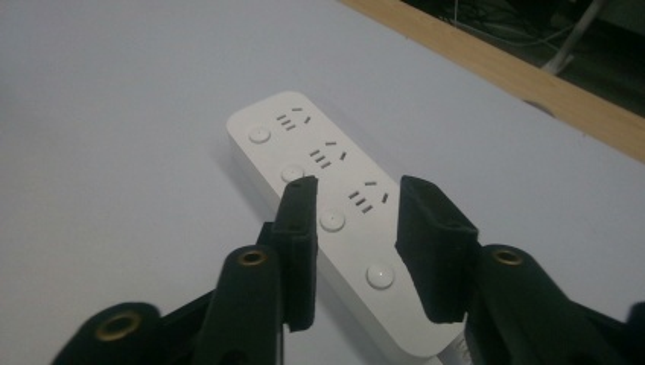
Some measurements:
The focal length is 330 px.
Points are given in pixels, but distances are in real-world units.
How far from the spot at x=99, y=137 is the spot at x=305, y=321? Answer: About 26.8 cm.
Is the spot at x=356, y=49 in excess of 87 cm from the lens? (yes/no) Answer: No.
Tell me which of the spot at x=163, y=76 and the spot at x=99, y=137 sits nearer to the lens. Answer: The spot at x=99, y=137.
the depth at the spot at x=219, y=163? Answer: About 25.6 cm.
Check whether the distance from the camera to the spot at x=498, y=158 is below 14 cm. (yes/no) Answer: No.
